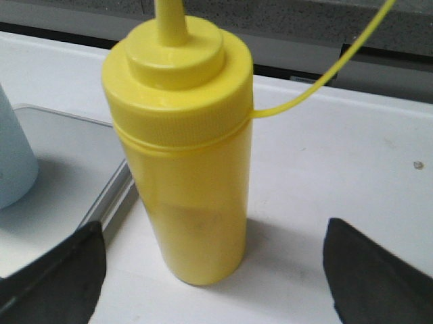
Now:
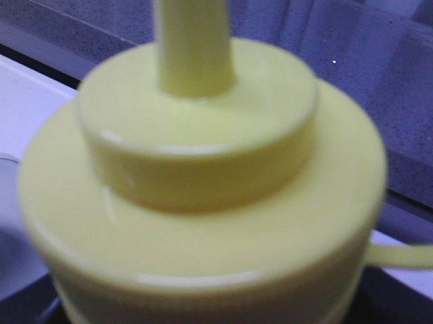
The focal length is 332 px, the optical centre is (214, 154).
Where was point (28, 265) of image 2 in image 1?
[65, 178]
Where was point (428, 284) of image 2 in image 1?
[426, 126]
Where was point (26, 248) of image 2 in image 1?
[60, 167]
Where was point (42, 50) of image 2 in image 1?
[25, 12]
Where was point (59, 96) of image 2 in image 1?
[53, 51]
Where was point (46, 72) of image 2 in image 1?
[36, 34]
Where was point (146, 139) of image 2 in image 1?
out of view
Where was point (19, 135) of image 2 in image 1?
[30, 92]
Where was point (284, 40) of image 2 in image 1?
out of view
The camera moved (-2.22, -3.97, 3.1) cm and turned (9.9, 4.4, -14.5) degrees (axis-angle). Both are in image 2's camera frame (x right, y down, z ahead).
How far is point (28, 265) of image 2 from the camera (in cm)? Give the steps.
In image 1: (65, 178)
Lens distortion: small
Without the rotation = (65, 178) rotated by (-9.9, -4.4, 14.5) degrees = (22, 194)
Disparity in y = 194 - 265 = -71 px
Pixels from centre = 194 - 154 = 40 px
Depth = (focal length * move down - pixels from centre * move ahead) / disparity = (332 * (-3.97) - 40 * 3.1) / (-71) = (-1318.04 - 124) / (-71) = -1442.04 / (-71) = 20.3 cm
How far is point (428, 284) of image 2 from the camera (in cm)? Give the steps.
In image 1: (426, 126)
Lens distortion: small
Without the rotation = (426, 126) rotated by (-9.9, -4.4, 14.5) degrees = (388, 232)
Disparity in y = 232 - 284 = -52 px
Pixels from centre = 232 - 154 = 78 px
Depth = (focal length * move down - pixels from centre * move ahead) / disparity = (332 * (-3.97) - 78 * 3.1) / (-52) = (-1318.04 - 241.8) / (-52) = -1559.84 / (-52) = 30.0 cm
